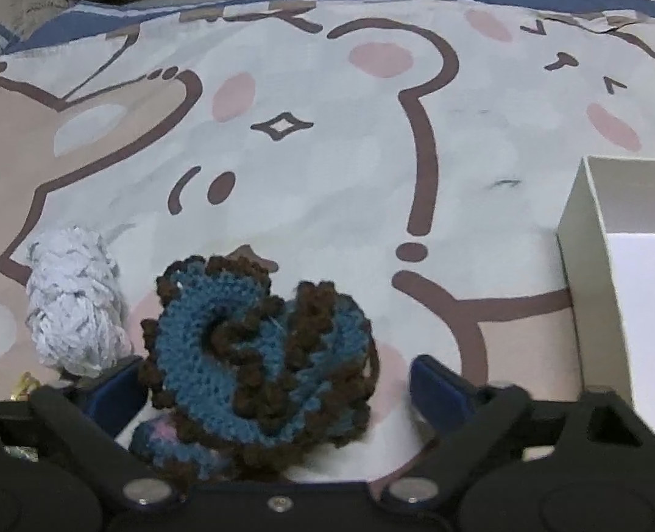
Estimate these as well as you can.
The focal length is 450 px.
(1) Could you work out the distance between pixel (127, 340) and pixel (380, 191) (millimeters)? Answer in JSON.
Solution: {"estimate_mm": 143}
(2) I want the one farther from the camera, pixel (183, 130) or pixel (603, 166). Answer in JSON.
Solution: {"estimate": "pixel (183, 130)"}
(3) I need to know which is nearer the camera, pixel (28, 173) or pixel (380, 191). Answer in JSON.
Solution: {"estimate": "pixel (380, 191)"}
(4) What's the camera's distance to pixel (214, 323) (millimeters)? Answer in JSON.
Solution: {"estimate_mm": 137}
(5) What distance separates pixel (141, 372) from the camera (millimeters)? Answer in JSON.
Solution: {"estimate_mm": 124}
(6) Quick one: depth of pixel (127, 340) (millimeters)? Answer in JSON.
Solution: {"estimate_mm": 187}
(7) So how far is pixel (28, 173) from pixel (214, 323) (millimeters)? Answer in JSON.
Solution: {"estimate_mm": 246}
